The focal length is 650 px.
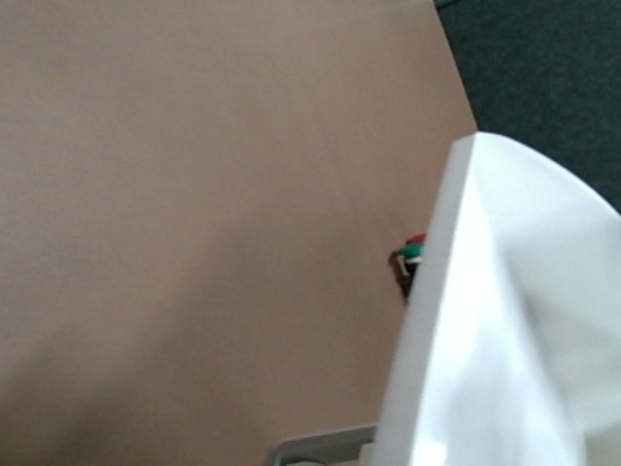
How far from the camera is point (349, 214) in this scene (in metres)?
0.709

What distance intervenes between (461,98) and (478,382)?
3.819ft

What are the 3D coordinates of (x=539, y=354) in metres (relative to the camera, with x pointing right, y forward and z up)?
(0.122, 0.342, -0.065)

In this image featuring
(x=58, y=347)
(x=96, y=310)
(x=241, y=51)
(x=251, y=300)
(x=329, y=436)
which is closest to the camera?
(x=58, y=347)

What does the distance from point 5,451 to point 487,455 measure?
21.8cm

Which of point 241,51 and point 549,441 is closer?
point 549,441

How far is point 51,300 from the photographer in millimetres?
347

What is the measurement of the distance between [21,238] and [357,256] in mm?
406

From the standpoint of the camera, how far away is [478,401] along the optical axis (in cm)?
25.7

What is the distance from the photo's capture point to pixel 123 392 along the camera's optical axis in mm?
368

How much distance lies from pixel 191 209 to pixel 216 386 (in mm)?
128

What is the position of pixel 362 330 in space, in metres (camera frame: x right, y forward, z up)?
(0.053, 0.655, -0.099)

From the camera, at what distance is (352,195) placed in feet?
2.401

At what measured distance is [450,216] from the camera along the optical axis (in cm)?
24.9

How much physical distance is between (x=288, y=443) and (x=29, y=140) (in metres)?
0.266

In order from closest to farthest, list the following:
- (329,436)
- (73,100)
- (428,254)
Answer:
1. (428,254)
2. (73,100)
3. (329,436)

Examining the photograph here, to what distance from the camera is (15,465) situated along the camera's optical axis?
0.299 m

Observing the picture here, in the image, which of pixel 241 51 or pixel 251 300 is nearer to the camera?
pixel 251 300

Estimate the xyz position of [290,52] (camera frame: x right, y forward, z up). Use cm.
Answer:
(-2.1, 70.1, 18.7)

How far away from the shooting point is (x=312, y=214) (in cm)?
63.3

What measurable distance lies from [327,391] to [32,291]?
294 millimetres

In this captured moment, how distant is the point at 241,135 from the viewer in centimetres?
56.5

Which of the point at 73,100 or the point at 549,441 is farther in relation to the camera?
the point at 73,100
